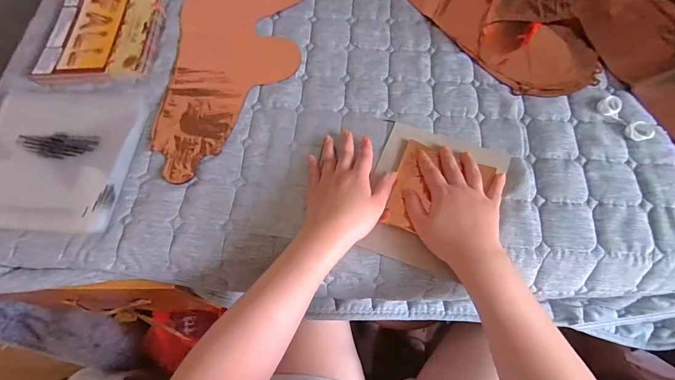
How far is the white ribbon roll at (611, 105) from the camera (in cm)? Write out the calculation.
Edge pixels: (596, 106), (622, 106)
Real span: about 3.7 cm
Span in the image = 622 - 596 = 26 px
Focal length: about 350 px
Distance = focal length * real span / span in the image = 350 * 3.7 / 26 = 49.8 cm
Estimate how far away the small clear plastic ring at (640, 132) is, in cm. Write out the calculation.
Edge pixels: (624, 133), (655, 129)
Real span: about 4.3 cm
Span in the image = sqrt((655 - 624)^2 + (133 - 129)^2) = 31 px
Distance = focal length * real span / span in the image = 350 * 4.3 / 31 = 48.5 cm
